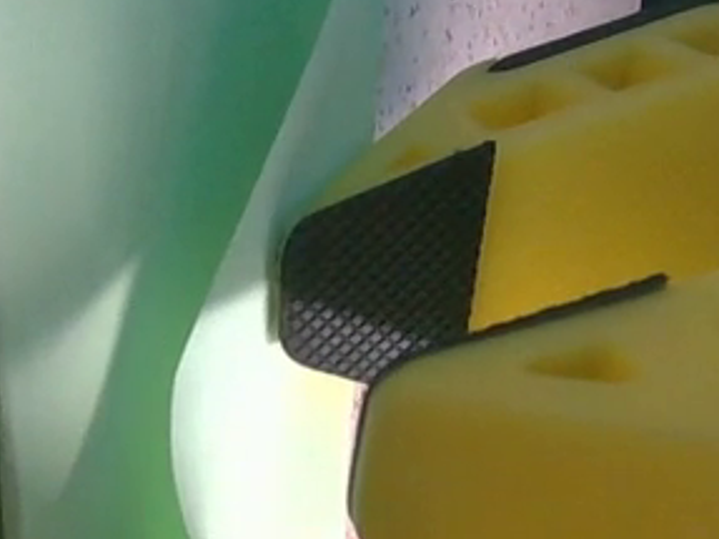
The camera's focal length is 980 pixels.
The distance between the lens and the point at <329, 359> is 3.9in.
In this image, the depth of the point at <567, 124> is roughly 3.9in.
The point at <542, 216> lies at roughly 3.9in from the camera.
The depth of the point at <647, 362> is 2.5in.
